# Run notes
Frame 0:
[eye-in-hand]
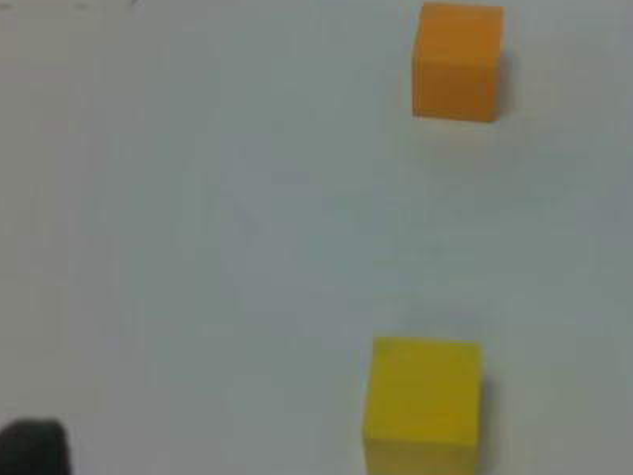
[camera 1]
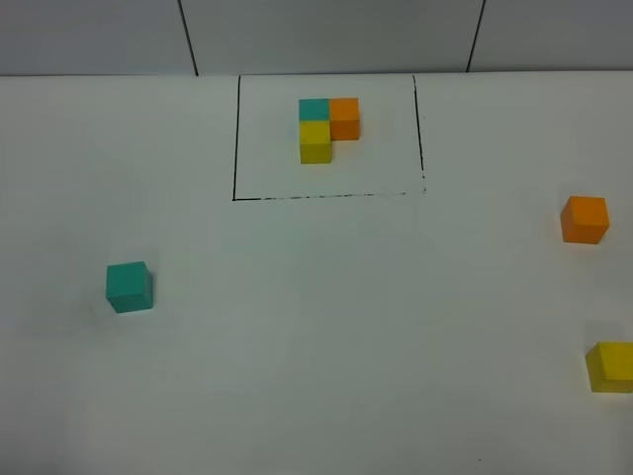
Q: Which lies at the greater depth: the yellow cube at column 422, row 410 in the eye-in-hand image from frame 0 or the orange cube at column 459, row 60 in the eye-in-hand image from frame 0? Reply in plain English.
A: Between the yellow cube at column 422, row 410 in the eye-in-hand image from frame 0 and the orange cube at column 459, row 60 in the eye-in-hand image from frame 0, the one lying at greater depth is the orange cube.
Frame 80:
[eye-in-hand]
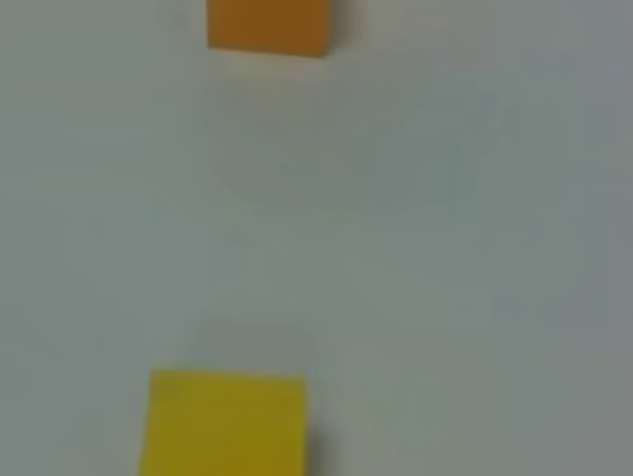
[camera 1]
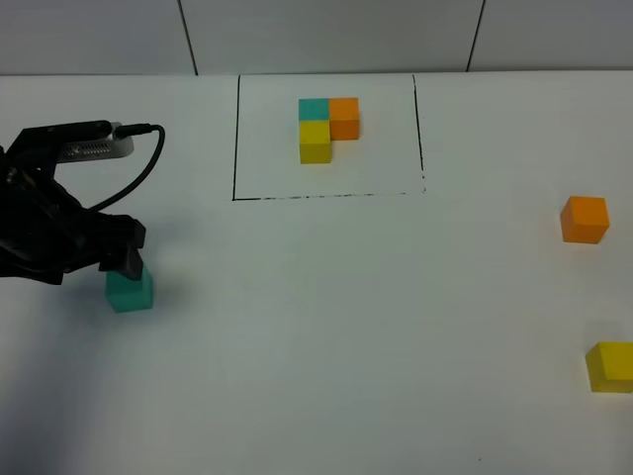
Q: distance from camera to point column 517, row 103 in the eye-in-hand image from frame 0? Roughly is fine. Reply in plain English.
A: The camera is separated from point column 517, row 103 in the eye-in-hand image from frame 0 by 16 in.
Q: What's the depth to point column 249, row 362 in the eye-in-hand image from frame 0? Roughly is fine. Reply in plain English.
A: The distance from the camera to point column 249, row 362 in the eye-in-hand image from frame 0 is 13 in.
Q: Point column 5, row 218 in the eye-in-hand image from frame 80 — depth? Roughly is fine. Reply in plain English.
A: The picture puts point column 5, row 218 in the eye-in-hand image from frame 80 at a depth of 14 in.
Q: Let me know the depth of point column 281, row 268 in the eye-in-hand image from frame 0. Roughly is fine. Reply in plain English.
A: Along the camera's viewing axis, point column 281, row 268 in the eye-in-hand image from frame 0 is 14 in out.
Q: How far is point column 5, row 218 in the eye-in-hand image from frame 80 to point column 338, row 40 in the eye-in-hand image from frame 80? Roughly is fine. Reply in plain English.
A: Point column 5, row 218 in the eye-in-hand image from frame 80 and point column 338, row 40 in the eye-in-hand image from frame 80 sit about 4 in from each other.
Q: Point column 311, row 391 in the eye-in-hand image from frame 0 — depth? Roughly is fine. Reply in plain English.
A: Relative to the camera, point column 311, row 391 in the eye-in-hand image from frame 0 sits at a depth of 13 in.
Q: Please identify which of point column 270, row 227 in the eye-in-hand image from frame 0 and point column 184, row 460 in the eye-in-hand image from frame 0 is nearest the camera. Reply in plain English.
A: Of point column 270, row 227 in the eye-in-hand image from frame 0 and point column 184, row 460 in the eye-in-hand image from frame 0, nearest the camera position is point column 184, row 460 in the eye-in-hand image from frame 0.
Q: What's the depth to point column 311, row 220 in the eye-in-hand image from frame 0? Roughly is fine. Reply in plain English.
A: By my estimate, point column 311, row 220 in the eye-in-hand image from frame 0 is 14 in from the camera.
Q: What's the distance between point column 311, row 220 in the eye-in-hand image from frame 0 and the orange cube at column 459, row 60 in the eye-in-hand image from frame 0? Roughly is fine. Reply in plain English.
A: Measured in 3D, the distance from point column 311, row 220 in the eye-in-hand image from frame 0 to the orange cube at column 459, row 60 in the eye-in-hand image from frame 0 is 3 in.
